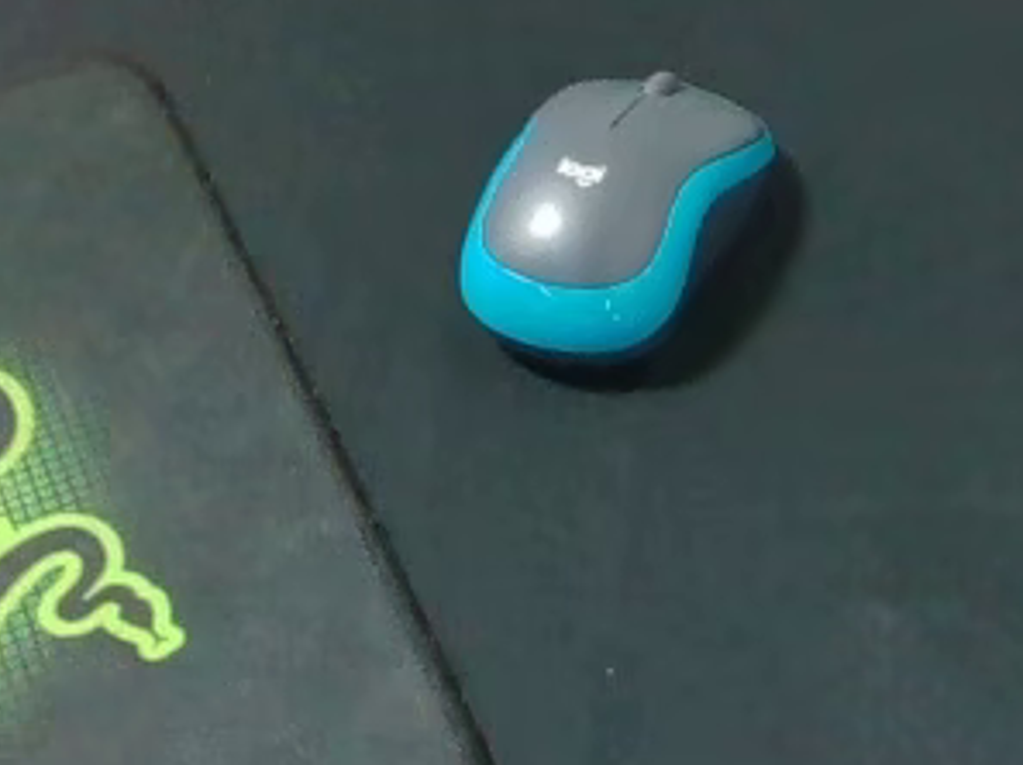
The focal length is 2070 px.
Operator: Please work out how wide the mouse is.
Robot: 2.2in
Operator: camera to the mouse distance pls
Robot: 19.2in
